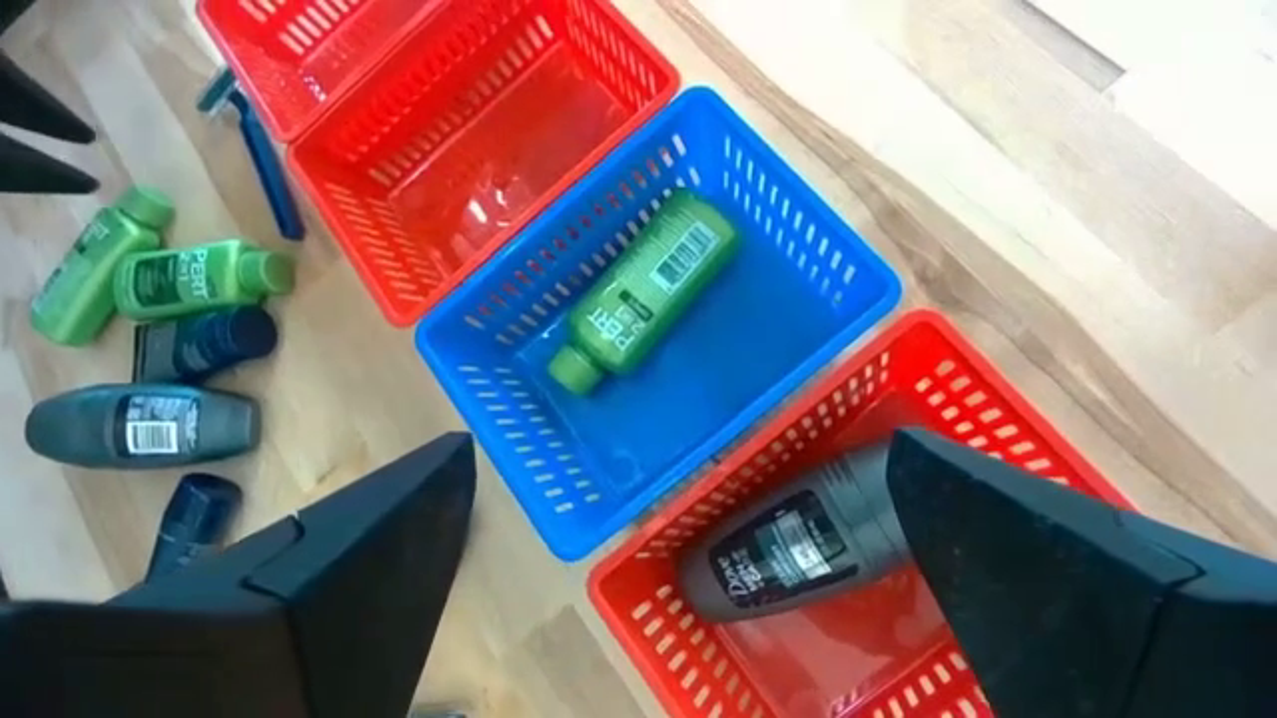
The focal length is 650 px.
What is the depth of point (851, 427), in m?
0.264
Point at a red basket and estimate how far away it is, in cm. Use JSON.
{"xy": [852, 657], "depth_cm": 25.3}
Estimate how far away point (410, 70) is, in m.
0.300
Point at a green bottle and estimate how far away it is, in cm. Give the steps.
Position in the image: (631, 308)
Edge pixels: (562, 386), (715, 209)
Size in the image = √((715 − 562)² + (386 − 209)²) = 234 px
Real size ≈ 9.7 cm
Depth = focal length × real size ÷ size in the image = 650 × 9.7 ÷ 234 = 26.9 cm
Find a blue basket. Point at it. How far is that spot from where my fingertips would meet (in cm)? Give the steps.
Where the fingertips would meet: at (699, 467), depth ≈ 10.9 cm
Blue basket: at (591, 451), depth ≈ 29.2 cm
Forward = object depth − fingertip depth = 29.2 − 10.9 = 18.3 cm
Right of the fingertips ≈ -3.1 cm
Down from the fingertips ≈ 2.4 cm
Total distance = √(forward² + right² + down²) = √(18.3² + (-3.1)² + 2.4²) = 18.7 cm
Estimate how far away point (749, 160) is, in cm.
25.0
